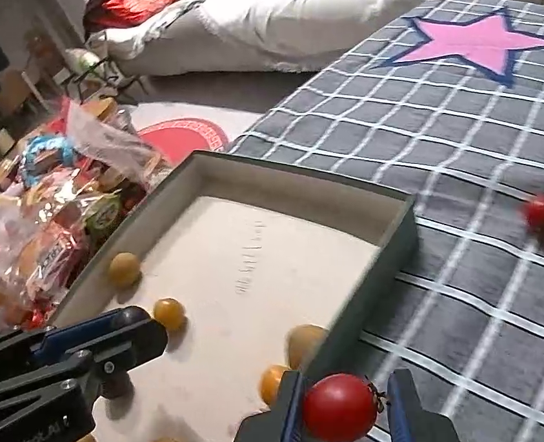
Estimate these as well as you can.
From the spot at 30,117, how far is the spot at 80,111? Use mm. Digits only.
4636
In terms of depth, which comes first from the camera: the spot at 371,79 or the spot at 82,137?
spot at 371,79
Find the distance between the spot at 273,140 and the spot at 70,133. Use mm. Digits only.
400
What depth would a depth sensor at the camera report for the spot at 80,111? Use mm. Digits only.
697
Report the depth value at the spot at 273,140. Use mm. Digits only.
365
